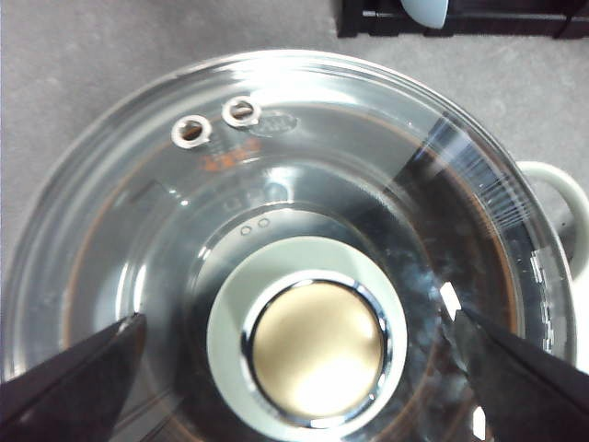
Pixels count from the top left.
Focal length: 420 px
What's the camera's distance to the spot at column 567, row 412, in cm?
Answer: 7.1
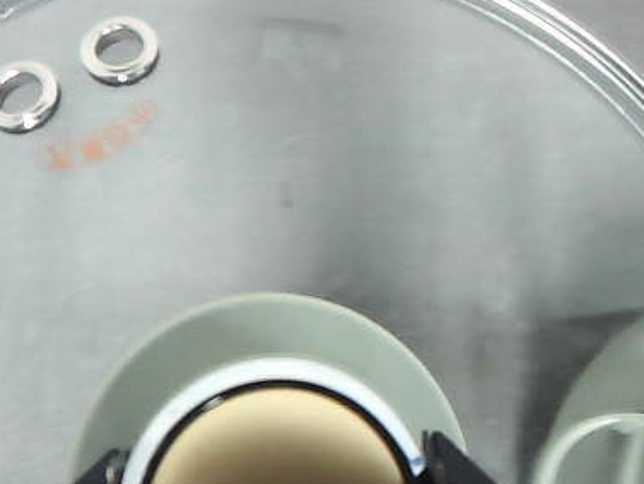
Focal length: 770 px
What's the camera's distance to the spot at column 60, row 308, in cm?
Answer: 40.3
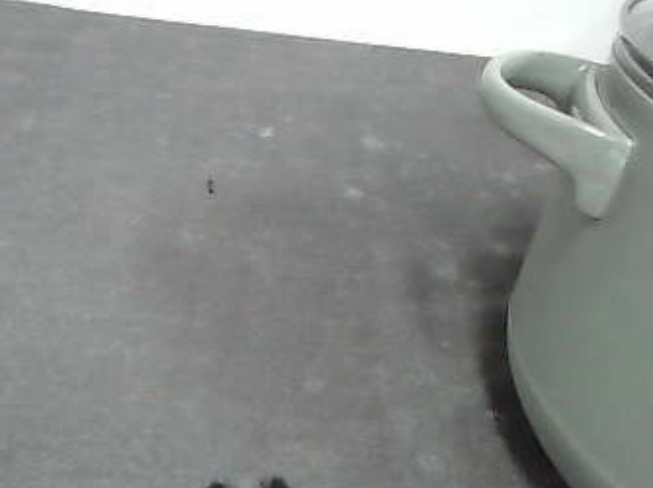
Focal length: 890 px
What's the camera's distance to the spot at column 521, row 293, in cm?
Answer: 33.2
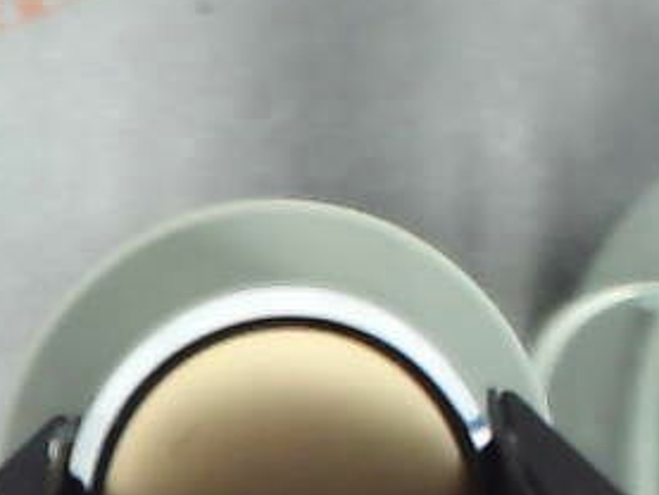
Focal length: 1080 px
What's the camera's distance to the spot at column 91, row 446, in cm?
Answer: 10.8
